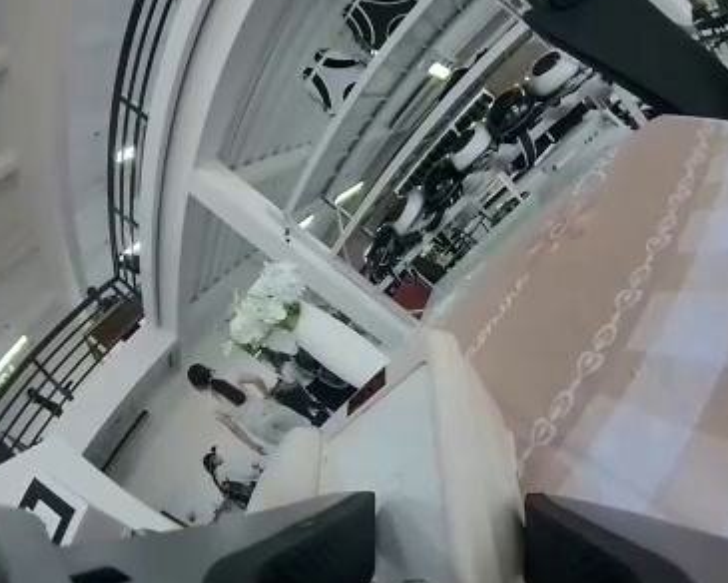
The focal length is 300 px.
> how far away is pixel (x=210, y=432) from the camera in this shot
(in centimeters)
398.7 centimeters.
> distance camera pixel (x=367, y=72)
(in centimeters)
148.1 centimeters.
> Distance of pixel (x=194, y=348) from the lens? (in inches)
184.2 inches.
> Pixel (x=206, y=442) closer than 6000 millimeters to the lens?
Yes.
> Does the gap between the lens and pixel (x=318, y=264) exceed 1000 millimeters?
Yes.
